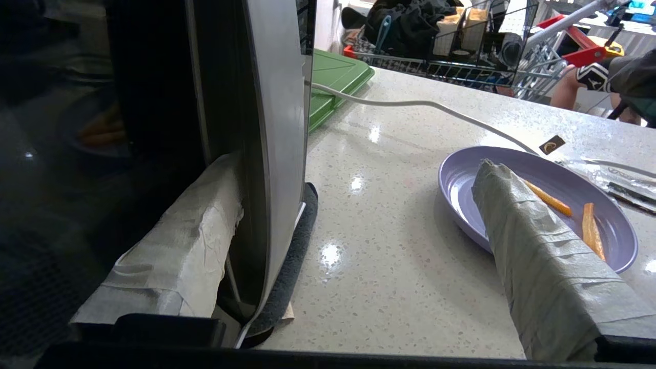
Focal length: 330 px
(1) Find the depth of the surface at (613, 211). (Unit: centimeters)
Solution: It's 36.3cm away.
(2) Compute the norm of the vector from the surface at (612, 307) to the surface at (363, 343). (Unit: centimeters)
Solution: It's about 19.9cm.
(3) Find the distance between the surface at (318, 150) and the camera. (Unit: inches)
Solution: 16.7in or so.
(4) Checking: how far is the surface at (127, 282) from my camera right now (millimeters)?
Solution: It's roughly 72mm from the lens.
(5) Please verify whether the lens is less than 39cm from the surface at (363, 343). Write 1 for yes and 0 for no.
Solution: 1
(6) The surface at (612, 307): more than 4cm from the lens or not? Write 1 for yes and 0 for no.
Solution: 1
